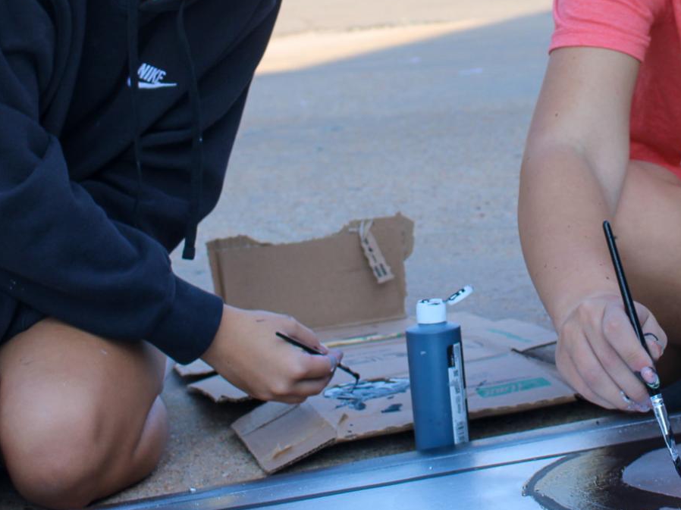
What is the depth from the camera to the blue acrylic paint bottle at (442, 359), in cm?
194.2
